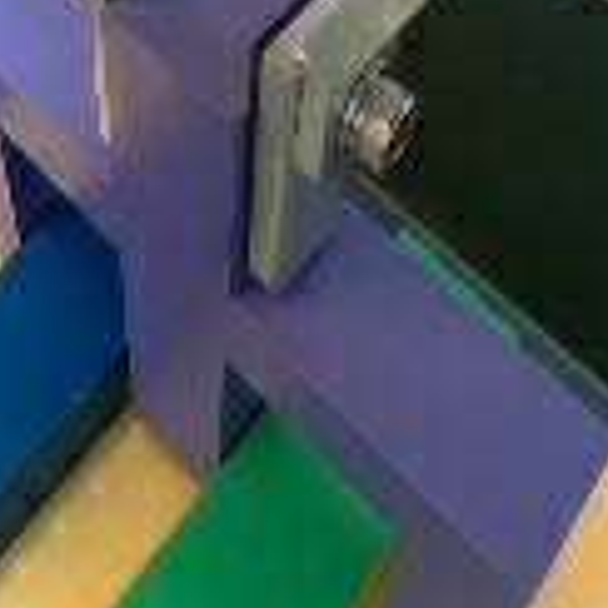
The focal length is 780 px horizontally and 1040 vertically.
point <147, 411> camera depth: 0.198 meters
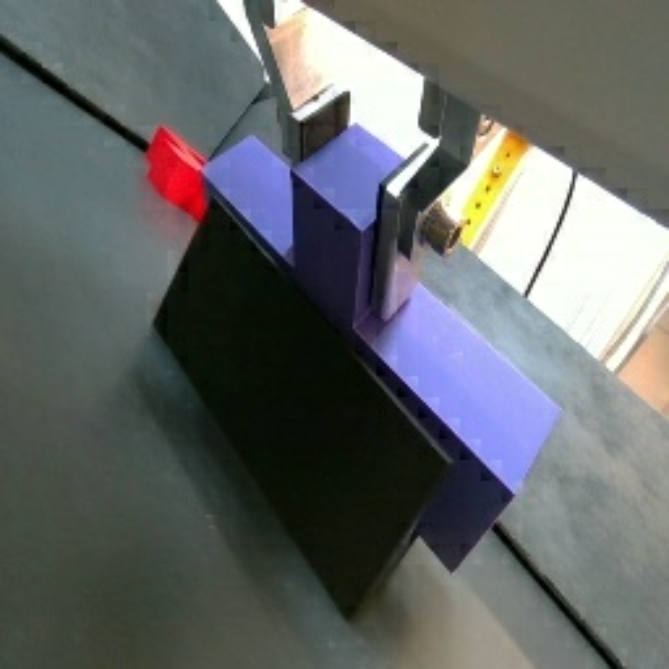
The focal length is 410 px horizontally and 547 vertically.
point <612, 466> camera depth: 0.350 meters
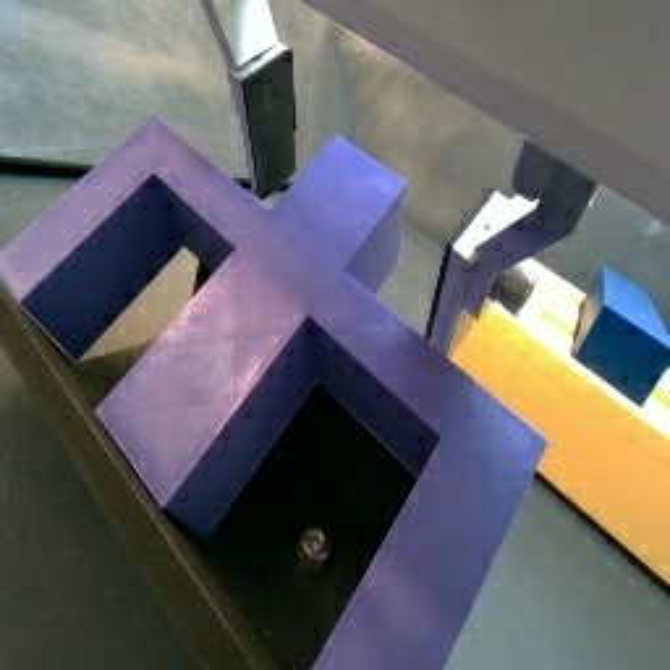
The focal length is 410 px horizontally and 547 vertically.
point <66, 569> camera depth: 0.108 meters
